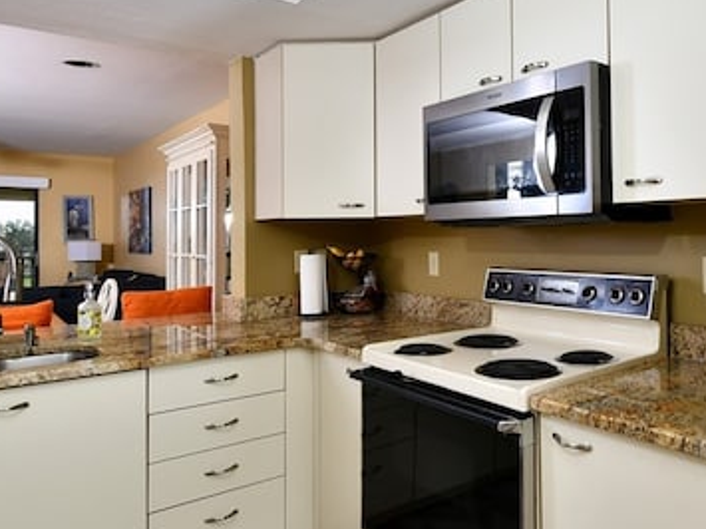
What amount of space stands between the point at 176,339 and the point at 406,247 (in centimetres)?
111

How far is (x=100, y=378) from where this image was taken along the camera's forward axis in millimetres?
2047

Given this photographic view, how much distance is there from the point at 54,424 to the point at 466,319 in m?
1.48

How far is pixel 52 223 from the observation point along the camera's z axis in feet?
28.0

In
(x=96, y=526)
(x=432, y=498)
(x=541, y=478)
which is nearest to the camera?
(x=541, y=478)

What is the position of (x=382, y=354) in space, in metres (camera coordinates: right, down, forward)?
(0.10, 0.29, 1.96)

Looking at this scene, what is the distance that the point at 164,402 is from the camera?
84.7 inches

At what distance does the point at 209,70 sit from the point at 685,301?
3.47 metres

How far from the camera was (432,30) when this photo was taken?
89.6 inches

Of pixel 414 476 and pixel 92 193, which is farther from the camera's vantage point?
pixel 92 193

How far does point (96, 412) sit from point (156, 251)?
545 cm

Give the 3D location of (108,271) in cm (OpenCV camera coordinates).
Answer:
(-291, 8, 809)

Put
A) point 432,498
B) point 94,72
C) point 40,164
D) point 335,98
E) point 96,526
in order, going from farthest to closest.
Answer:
point 40,164 → point 94,72 → point 335,98 → point 96,526 → point 432,498

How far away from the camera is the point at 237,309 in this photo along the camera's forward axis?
3.04 m

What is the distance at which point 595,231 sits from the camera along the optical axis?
6.61 ft

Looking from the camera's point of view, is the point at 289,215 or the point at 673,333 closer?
the point at 673,333

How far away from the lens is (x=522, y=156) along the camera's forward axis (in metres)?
1.82

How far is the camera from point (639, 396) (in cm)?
135

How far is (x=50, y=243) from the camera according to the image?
8530 millimetres

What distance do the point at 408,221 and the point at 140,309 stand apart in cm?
164

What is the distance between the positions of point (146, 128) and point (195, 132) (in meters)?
1.67

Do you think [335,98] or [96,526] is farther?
[335,98]

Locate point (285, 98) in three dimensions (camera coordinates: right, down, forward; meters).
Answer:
(-0.28, -0.73, 2.76)
